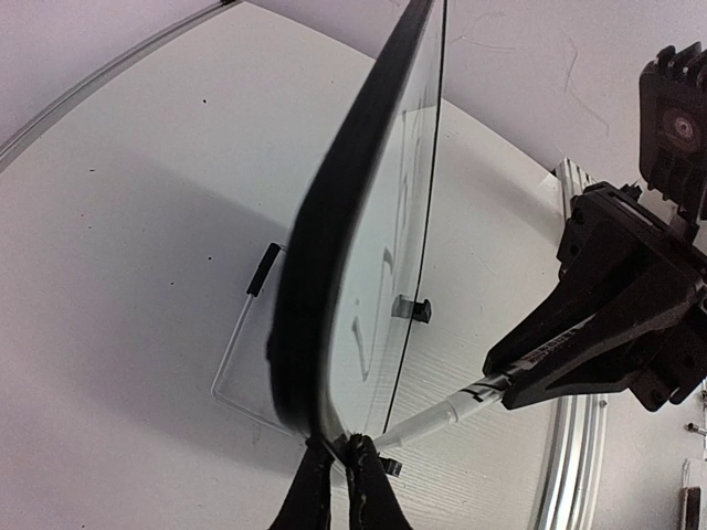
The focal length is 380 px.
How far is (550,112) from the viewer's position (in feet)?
1.914

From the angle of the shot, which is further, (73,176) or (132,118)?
(132,118)

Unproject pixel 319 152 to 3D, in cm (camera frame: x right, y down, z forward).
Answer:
(-3.0, -12.9, 44.7)

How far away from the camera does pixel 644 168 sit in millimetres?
104

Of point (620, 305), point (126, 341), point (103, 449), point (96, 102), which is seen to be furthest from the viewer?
point (96, 102)

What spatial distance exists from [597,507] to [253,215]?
0.546 meters

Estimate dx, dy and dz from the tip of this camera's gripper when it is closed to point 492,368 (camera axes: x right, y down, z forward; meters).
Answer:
(0.051, -0.014, 0.026)

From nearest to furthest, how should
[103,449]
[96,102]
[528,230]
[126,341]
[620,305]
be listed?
[620,305] → [103,449] → [126,341] → [96,102] → [528,230]

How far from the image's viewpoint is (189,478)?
23.9cm

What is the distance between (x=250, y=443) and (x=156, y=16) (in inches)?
23.64

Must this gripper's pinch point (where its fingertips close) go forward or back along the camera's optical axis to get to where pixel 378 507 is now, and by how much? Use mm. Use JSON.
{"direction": "back", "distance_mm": 33}

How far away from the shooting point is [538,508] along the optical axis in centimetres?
31.4

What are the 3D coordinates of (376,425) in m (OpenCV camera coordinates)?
(0.028, 0.148, 0.309)

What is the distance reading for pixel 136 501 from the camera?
0.704 feet

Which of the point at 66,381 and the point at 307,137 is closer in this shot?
the point at 66,381

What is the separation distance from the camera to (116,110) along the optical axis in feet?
1.233

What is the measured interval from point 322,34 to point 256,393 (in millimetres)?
601

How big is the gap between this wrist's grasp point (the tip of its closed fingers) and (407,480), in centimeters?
25.5

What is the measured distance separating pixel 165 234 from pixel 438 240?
0.305 meters

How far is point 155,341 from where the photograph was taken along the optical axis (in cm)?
28.2

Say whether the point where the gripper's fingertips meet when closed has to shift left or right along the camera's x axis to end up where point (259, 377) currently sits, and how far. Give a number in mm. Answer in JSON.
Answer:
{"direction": "left", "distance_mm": 71}

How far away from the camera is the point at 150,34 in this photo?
1.539 feet

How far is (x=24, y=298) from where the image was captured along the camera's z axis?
0.250m

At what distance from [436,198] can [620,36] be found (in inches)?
17.28

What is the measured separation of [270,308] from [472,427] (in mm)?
233

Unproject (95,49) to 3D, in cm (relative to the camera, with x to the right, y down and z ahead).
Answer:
(-34.2, -28.8, 38.4)
